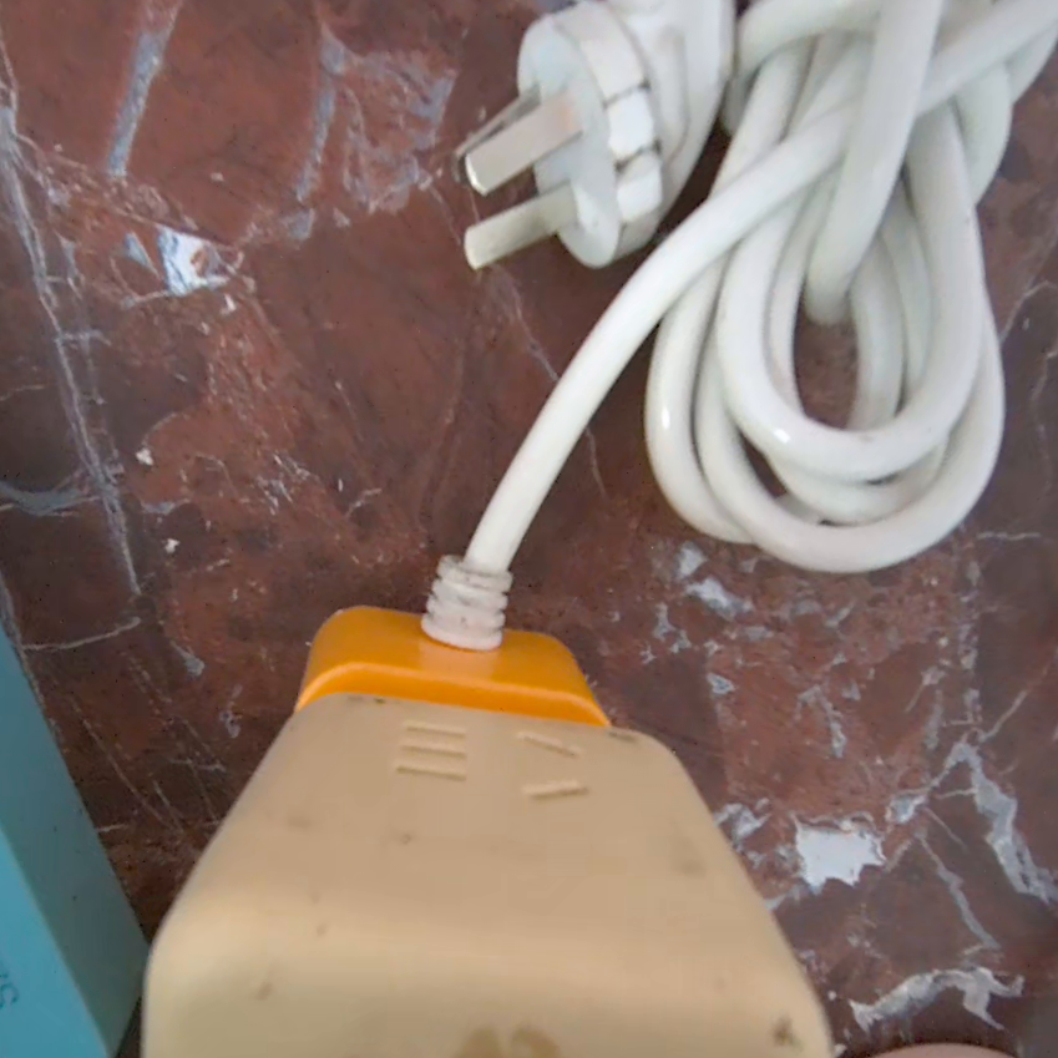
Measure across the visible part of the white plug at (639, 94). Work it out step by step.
Actual size ≈ 3.1 cm
Edge pixels: (528, 32), (707, 133)
Apparent size = √((707 - 528)² + (133 - 32)²) = 206 px
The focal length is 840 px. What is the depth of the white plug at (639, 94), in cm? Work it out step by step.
Distance from the camera = focal length × actual size / apparent size = 840 × 3.1 / 206 = 12.6 cm
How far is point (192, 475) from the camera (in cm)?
15.5
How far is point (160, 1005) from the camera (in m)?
0.07
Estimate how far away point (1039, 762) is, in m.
0.19
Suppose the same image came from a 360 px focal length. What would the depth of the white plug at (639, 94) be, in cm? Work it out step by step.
Distance from the camera = focal length × actual size / apparent size = 360 × 3.1 / 206 = 5.4 cm
